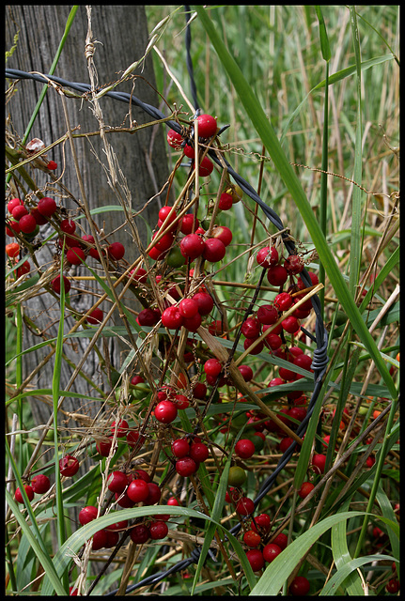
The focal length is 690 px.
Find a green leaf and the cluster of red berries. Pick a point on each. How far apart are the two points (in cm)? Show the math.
Green leaf: at (297, 194), depth ~ 26.4 cm
Cluster of red berries: at (66, 239), depth ~ 33.2 cm
Gap across the image ~ 10.2 cm
Depth gap = 33.2 - 26.4 = 6.8 cm
Straight-line distance = sqrt(gap across the image**2 + depth gap**2) = sqrt(10.2**2 + 6.8**2) = 12.3 cm
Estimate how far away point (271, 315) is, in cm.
30.5
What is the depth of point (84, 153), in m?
0.435
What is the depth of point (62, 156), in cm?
44.2
